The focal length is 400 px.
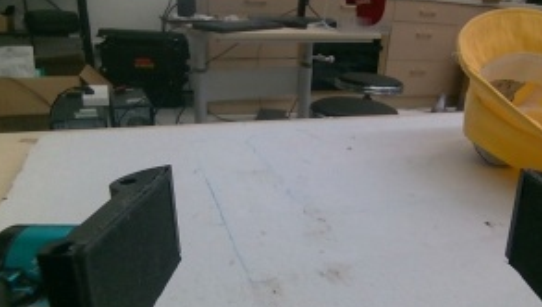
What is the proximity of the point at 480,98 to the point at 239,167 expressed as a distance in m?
0.208

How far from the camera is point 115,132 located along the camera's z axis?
1.328 ft

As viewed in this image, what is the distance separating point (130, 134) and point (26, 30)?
2.615 meters

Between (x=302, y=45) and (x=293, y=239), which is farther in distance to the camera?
(x=302, y=45)

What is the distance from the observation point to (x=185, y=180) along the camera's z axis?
1.021ft

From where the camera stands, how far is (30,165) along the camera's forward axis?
12.89 inches

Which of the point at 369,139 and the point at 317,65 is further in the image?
the point at 317,65

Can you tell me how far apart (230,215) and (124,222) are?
0.632 feet

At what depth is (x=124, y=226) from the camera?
2.87 inches

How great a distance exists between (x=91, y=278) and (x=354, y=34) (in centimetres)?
174.3

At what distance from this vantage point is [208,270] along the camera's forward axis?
0.691ft

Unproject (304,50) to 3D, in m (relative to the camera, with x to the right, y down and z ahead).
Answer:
(0.172, -0.517, 2.041)

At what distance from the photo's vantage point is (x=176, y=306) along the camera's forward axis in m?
0.185

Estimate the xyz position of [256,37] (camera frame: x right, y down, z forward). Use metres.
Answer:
(-0.049, -0.407, 1.442)

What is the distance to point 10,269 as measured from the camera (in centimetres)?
7.3

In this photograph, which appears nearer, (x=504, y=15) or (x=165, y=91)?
(x=504, y=15)

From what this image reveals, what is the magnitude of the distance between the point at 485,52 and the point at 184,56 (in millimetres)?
2511

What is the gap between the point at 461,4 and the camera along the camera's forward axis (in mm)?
2849

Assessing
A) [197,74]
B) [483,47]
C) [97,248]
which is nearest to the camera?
[97,248]

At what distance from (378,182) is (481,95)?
0.356 feet

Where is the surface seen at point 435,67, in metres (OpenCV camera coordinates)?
(1.266, -0.661, 3.012)

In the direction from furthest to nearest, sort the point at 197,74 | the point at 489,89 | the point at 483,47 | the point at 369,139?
the point at 197,74, the point at 369,139, the point at 483,47, the point at 489,89

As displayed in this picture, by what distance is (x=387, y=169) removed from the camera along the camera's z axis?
13.60 inches
